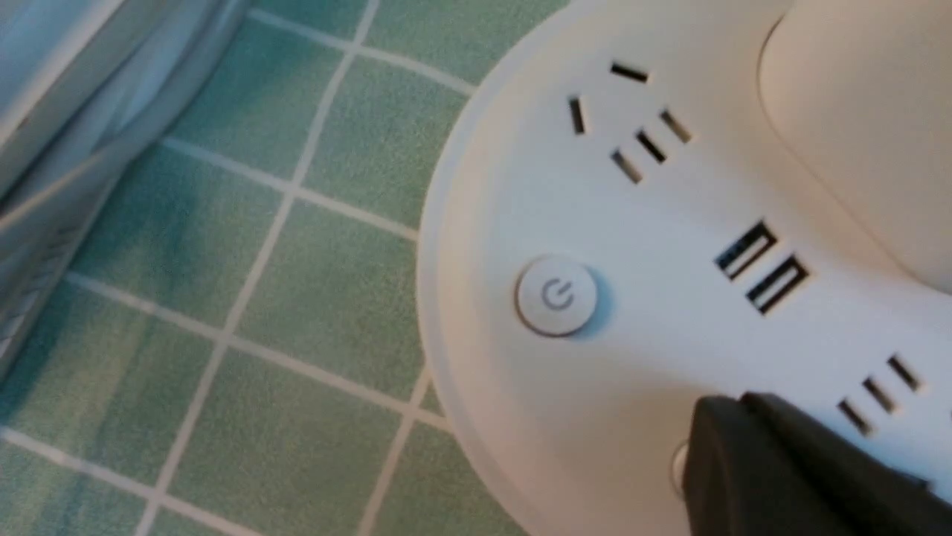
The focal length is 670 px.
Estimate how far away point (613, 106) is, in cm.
13.0
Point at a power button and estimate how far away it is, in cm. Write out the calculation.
Position in the image: (556, 295)
Edge pixels: (518, 281), (593, 312)
Apparent span = √((593 - 518)² + (312 - 281)²) = 81 px
Physical span ≈ 1.5 cm
Distance from the camera = focal length × physical span / apparent span = 670 × 1.5 / 81 = 12.4 cm
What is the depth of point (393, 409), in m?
0.155
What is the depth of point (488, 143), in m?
0.131
